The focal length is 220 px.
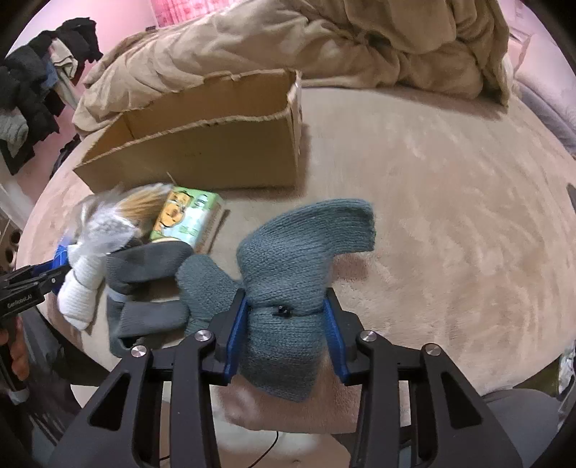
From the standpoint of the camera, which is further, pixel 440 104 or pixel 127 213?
pixel 440 104

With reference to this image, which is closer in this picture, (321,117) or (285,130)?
(285,130)

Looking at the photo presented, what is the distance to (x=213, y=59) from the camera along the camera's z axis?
29.4 cm

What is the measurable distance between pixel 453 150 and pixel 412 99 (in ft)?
0.508

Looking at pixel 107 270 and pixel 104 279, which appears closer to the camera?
pixel 107 270

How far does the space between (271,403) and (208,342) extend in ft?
0.274

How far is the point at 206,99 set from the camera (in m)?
0.217

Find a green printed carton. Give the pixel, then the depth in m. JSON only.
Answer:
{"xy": [187, 216], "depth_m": 0.152}

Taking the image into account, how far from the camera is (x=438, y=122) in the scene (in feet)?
0.774

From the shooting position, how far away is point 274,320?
0.102 m

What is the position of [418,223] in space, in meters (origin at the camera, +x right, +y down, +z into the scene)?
(0.107, -0.010, 0.154)

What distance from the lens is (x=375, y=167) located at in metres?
0.191

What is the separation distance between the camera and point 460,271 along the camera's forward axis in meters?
0.129

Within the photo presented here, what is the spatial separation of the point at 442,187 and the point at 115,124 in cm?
40.4

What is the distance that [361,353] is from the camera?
0.234 feet

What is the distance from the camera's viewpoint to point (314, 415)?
10.7 cm

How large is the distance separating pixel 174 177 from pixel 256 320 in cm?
14.3

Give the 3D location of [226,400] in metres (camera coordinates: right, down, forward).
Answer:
(-0.040, 0.114, 0.119)
